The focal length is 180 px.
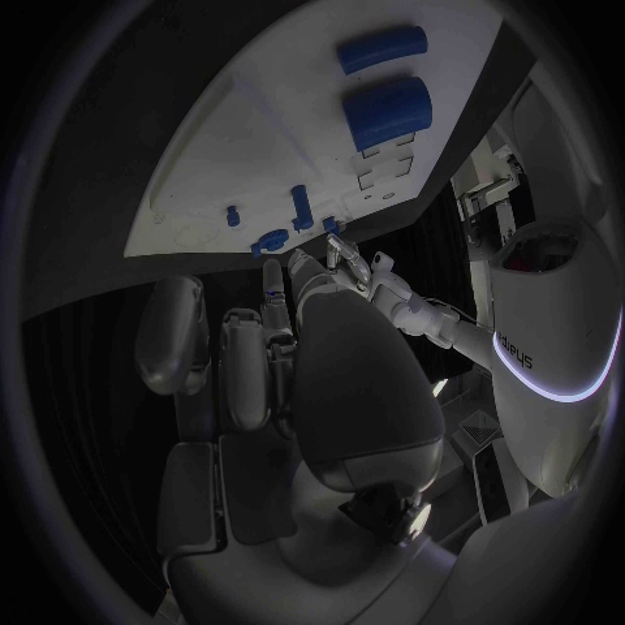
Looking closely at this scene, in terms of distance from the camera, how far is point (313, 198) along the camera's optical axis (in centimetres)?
23.8

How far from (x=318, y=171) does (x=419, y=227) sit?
138.8 centimetres

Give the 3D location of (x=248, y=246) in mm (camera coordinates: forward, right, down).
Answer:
(341, -122, -108)

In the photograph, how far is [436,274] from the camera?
1.16 metres

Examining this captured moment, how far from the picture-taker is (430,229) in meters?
1.14

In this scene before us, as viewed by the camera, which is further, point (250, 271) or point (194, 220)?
point (250, 271)

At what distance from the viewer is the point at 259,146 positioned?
10.3 centimetres

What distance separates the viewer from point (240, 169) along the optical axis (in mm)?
117

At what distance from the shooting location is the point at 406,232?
119.8cm

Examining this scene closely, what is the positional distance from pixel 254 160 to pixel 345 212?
253 millimetres

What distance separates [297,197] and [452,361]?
62.00 inches

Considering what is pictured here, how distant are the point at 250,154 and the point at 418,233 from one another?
146.8cm

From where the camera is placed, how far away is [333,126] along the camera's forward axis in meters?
0.12

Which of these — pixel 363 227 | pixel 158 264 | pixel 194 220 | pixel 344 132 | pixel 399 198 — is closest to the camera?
pixel 344 132

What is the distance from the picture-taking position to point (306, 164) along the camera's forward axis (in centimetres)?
14.2

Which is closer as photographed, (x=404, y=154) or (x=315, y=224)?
(x=404, y=154)

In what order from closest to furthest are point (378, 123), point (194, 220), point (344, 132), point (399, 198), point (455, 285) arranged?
1. point (378, 123)
2. point (344, 132)
3. point (194, 220)
4. point (399, 198)
5. point (455, 285)

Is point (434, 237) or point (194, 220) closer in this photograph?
point (194, 220)

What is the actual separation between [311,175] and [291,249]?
344mm

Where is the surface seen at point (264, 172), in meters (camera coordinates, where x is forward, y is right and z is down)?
(0.133, -0.037, -0.098)

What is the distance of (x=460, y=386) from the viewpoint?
6.388 ft

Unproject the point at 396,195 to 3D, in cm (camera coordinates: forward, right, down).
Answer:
(29.2, 17.6, -18.3)

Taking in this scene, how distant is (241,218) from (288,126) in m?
0.11
